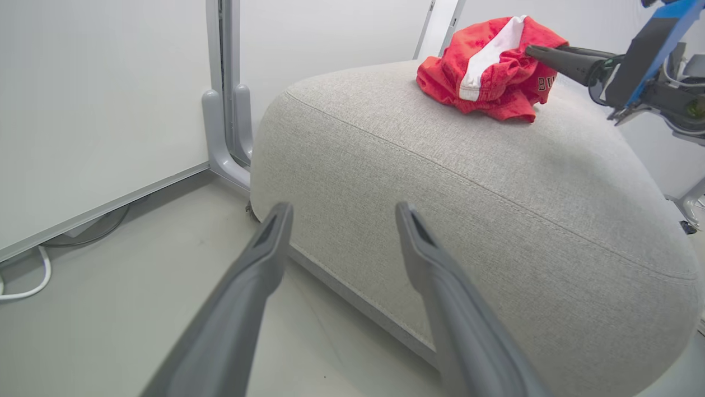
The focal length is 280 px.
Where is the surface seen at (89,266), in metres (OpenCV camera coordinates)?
(-0.466, 0.121, 0.471)

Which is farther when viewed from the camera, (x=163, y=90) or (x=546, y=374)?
(x=163, y=90)

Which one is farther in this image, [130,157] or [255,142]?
[130,157]

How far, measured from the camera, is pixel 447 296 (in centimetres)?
6.7

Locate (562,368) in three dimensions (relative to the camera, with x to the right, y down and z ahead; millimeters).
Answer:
(209, 169, 263)

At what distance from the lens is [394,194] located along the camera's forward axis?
30.2 centimetres

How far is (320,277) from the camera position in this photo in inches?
18.60

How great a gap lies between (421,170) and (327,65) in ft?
2.265

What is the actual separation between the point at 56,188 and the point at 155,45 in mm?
277

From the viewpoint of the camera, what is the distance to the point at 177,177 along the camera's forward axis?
59.3 cm

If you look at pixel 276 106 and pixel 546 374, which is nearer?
pixel 546 374

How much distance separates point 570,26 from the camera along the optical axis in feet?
3.009

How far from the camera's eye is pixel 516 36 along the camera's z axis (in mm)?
310

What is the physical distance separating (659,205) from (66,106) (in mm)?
761

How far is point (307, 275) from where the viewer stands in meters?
0.549

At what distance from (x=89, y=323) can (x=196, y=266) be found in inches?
6.64

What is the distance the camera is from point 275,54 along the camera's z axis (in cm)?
65.6

